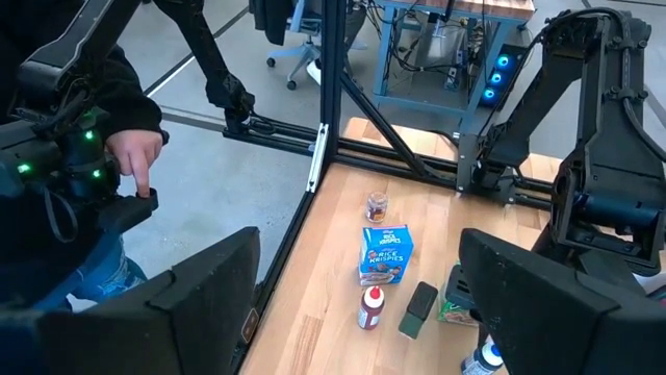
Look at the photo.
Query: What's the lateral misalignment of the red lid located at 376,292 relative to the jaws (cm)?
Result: 5.3 right
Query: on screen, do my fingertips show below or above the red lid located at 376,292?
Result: above
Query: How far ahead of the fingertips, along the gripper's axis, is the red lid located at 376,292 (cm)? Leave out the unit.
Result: 30.7
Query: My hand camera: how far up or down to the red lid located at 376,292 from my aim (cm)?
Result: 26.1 down
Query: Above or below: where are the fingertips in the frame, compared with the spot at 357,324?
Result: above
